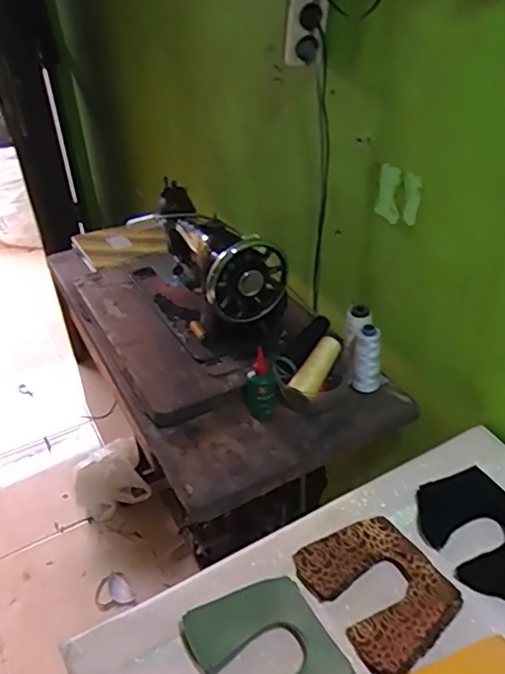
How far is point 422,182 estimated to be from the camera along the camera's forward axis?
2.716 feet

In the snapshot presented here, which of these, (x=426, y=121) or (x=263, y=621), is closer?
(x=263, y=621)

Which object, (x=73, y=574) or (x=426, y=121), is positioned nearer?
(x=426, y=121)

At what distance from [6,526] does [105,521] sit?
31.3cm

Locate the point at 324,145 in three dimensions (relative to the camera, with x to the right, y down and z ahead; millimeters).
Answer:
(120, -320, 958)

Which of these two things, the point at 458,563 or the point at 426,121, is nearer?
the point at 458,563

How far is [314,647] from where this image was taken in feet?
1.928

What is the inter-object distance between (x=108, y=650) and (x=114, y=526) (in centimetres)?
109.2

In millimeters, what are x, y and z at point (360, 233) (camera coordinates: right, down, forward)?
(185, -178, 989)

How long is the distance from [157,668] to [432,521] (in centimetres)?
35.9

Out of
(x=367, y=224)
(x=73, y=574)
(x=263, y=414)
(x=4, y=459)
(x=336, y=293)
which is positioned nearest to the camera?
(x=263, y=414)

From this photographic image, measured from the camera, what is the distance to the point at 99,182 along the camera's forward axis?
266.8 centimetres

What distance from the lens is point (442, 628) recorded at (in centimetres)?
61.5

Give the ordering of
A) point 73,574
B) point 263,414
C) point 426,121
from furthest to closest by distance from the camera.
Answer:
point 73,574 → point 263,414 → point 426,121

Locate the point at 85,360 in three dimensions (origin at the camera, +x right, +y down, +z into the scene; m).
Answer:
(-0.667, 0.092, 2.316)

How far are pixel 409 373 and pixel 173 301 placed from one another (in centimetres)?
48.7

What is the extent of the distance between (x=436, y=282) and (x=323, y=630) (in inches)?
19.84

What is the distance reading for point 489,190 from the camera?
729 millimetres

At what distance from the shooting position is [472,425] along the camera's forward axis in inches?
34.17

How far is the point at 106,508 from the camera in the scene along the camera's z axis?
166.0cm

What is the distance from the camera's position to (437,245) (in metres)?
0.839

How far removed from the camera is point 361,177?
92.9cm

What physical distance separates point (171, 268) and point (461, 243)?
25.27 inches
